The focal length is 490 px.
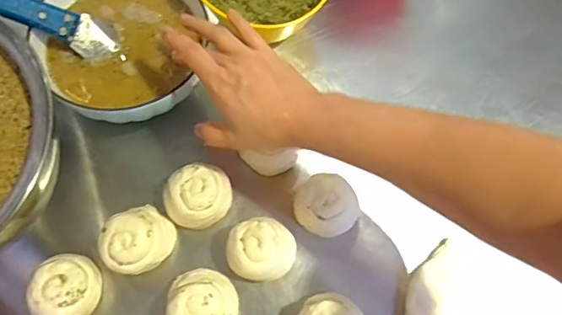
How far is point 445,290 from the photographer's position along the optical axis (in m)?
0.498

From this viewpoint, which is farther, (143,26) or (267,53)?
(143,26)

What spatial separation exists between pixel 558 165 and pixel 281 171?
0.302m

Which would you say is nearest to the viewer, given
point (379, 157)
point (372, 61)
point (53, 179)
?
point (379, 157)

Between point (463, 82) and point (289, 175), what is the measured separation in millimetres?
237

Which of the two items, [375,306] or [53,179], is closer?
[53,179]

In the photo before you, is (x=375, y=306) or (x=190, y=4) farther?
(x=375, y=306)

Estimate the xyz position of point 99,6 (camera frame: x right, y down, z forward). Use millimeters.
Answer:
(-195, -163, 532)

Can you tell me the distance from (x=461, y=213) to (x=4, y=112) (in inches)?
15.27

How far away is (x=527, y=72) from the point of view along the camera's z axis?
598 millimetres

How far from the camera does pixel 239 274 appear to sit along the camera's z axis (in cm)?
46.9

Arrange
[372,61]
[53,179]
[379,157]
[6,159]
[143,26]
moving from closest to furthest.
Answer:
[379,157] < [6,159] < [53,179] < [143,26] < [372,61]

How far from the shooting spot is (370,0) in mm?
640

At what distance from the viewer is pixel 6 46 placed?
1.441 feet

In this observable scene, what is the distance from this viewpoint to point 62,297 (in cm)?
43.9

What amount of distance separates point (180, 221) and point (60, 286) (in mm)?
121

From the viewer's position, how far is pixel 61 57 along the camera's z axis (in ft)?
1.677

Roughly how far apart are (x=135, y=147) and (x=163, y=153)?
42 millimetres

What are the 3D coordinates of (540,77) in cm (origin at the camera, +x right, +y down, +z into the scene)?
(31.2, -9.6, 59.5)

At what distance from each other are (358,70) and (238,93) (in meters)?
0.232

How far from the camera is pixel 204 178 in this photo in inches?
19.02

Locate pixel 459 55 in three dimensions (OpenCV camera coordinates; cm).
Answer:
(22.0, -12.6, 60.9)

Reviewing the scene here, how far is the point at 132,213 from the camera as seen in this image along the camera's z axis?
0.472 m
